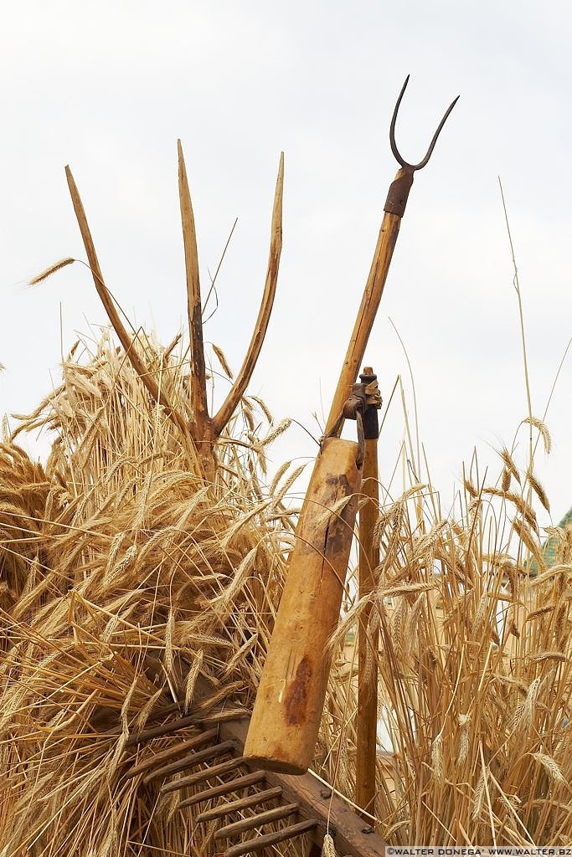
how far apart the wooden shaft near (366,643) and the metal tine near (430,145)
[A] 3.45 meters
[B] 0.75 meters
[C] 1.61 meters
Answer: [B]
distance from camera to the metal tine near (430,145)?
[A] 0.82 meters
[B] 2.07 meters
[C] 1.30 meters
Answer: [B]
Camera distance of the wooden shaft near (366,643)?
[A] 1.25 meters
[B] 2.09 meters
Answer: [B]
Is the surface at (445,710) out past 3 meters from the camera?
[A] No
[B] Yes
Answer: [A]
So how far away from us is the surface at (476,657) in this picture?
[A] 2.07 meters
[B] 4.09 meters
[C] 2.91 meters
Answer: [A]
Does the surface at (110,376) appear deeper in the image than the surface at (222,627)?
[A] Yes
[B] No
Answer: [A]
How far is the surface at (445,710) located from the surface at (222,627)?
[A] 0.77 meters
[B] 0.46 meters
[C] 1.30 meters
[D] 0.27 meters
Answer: [B]
